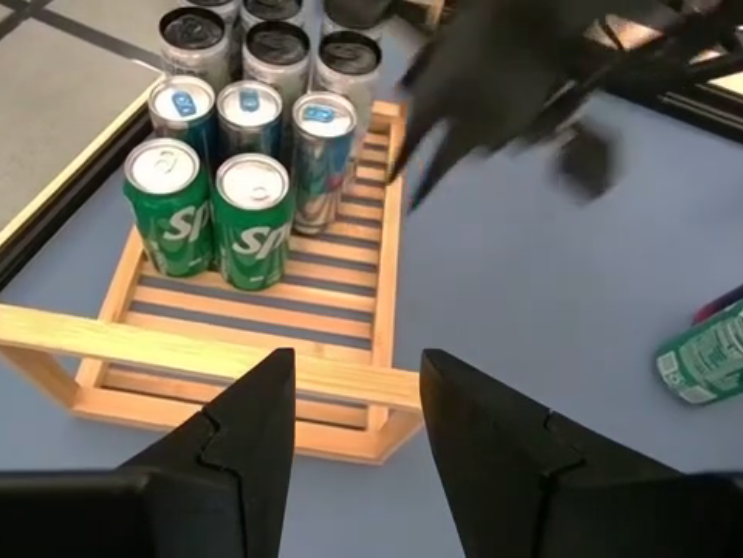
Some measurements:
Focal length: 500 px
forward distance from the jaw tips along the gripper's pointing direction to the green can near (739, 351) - 254 mm
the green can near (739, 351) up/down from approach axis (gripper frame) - Down: 129 mm
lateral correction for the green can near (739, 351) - Right
